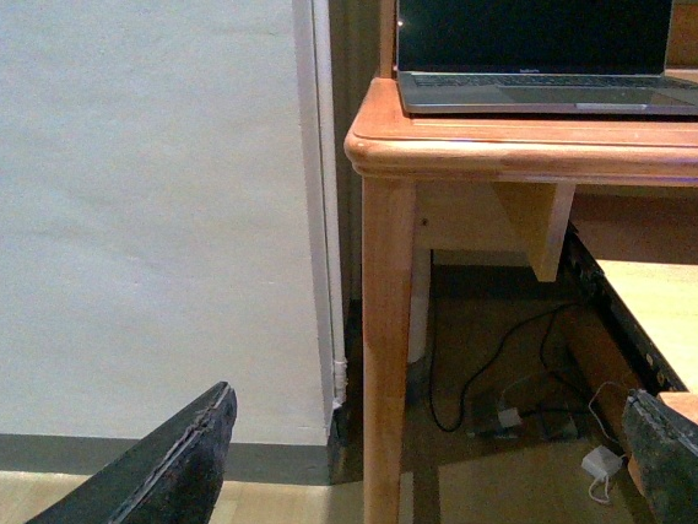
Advance the TCP 10 centimeters along its approach direction: would it remain short of the leg at (389, 369)? Reply YES or NO.
Answer:
YES
What side-to-side motion aligns the claw with the leg at (389, 369)?
Answer:
0.5 centimeters to the left
